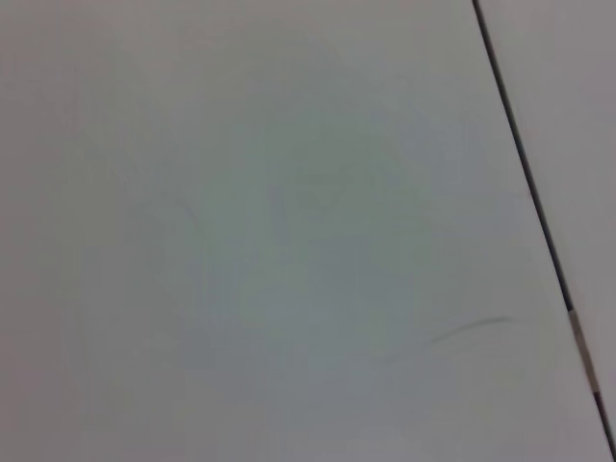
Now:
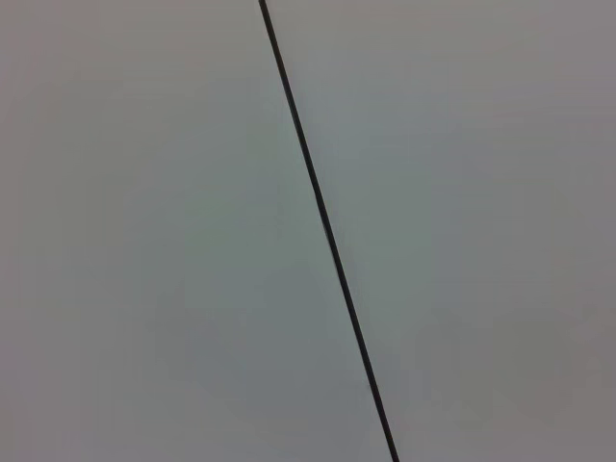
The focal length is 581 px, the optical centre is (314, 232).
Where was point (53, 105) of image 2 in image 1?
out of view
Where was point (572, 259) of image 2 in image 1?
out of view
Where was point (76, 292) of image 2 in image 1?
[259, 124]
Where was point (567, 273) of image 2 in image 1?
out of view
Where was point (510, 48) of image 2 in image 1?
out of view
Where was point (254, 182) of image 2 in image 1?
[416, 14]
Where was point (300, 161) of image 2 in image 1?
out of view
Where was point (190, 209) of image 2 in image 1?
[357, 44]
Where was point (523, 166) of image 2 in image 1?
out of view
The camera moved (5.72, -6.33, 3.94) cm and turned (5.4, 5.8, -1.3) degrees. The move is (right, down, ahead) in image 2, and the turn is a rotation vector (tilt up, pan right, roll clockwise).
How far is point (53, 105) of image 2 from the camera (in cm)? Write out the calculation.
Same point in image 1: out of view, so can't triangulate
Depth ≈ 31.3 cm
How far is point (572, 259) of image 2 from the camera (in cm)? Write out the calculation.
Same point in image 1: out of view, so can't triangulate
Depth ≈ 29.1 cm
